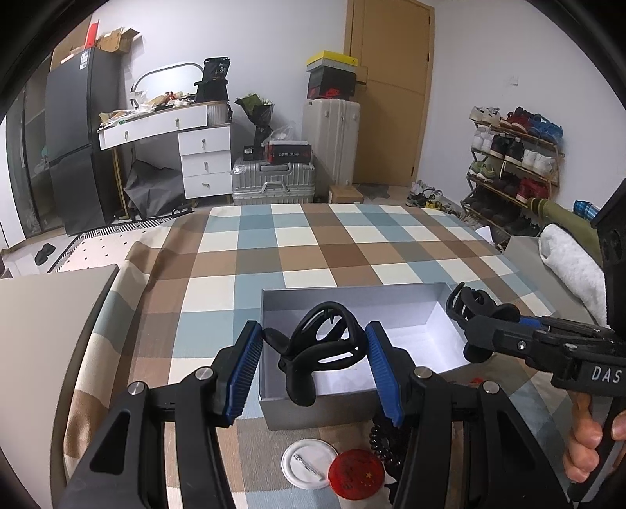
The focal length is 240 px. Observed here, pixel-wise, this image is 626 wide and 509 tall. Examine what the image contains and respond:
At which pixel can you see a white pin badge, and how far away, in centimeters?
(308, 463), 13.1 centimeters

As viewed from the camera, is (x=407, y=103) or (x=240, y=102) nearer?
(x=240, y=102)

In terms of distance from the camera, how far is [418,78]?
1556 mm

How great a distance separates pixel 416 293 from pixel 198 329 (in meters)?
0.225

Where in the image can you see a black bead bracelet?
(385, 446)

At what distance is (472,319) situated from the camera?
116mm

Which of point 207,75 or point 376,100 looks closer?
point 207,75

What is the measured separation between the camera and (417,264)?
1.173ft

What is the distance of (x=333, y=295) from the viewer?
0.676ft

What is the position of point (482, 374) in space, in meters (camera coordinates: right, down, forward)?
(0.184, 0.115, 0.194)

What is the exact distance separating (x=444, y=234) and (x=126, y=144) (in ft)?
7.354

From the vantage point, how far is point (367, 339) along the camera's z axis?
0.354ft

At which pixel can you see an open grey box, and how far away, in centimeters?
[336,407], 13.4 centimeters

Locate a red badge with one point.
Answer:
(356, 473)

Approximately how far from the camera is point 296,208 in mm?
492

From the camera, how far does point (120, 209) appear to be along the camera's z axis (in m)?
1.380

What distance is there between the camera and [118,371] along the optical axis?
0.533 ft

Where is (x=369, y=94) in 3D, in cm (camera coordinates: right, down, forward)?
(48.5, -147.5, 162.2)

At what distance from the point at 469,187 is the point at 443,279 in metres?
1.735

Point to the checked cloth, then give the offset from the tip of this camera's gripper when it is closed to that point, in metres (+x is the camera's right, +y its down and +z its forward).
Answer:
(313,243), offset (0.001, -0.073, 0.251)

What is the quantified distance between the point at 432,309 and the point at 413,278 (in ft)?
0.329

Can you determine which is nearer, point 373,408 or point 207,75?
point 373,408
